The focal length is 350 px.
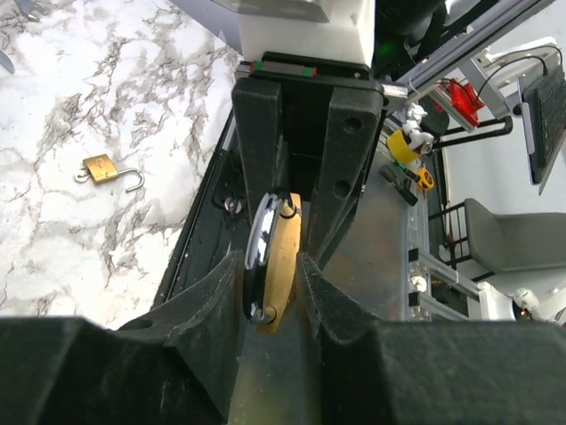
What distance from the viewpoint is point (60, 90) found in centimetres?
48.0

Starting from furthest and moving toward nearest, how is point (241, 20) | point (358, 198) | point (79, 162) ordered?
point (79, 162) > point (358, 198) > point (241, 20)

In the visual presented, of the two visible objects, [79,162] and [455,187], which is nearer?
[79,162]

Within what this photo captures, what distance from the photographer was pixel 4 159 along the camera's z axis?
41.2 centimetres

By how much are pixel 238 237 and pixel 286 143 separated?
1.302 ft

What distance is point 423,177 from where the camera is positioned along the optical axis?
0.970 m

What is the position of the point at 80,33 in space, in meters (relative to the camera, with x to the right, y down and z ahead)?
(-0.308, -0.272, 0.529)

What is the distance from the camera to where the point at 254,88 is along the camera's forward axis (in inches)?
5.97

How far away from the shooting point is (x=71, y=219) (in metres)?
0.432

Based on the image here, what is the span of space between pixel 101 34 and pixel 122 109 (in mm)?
135

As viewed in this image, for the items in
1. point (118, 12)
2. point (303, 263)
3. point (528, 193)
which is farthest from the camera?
point (528, 193)

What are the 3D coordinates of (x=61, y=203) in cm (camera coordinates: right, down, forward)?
(-27.6, -1.1, 43.3)

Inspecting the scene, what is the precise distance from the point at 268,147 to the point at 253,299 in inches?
2.79

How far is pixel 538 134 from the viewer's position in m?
0.523

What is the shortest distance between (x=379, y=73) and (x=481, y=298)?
84.4 centimetres

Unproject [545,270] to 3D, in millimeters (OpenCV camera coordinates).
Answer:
(1486, 328, 1944)

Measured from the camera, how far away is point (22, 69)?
0.460 meters

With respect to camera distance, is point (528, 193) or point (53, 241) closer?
point (53, 241)

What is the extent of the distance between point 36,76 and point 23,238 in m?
0.227

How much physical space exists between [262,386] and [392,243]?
1.492 feet

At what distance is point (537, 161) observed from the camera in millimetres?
538

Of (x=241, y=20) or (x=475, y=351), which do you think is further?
(x=241, y=20)

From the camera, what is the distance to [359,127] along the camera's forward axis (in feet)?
0.490
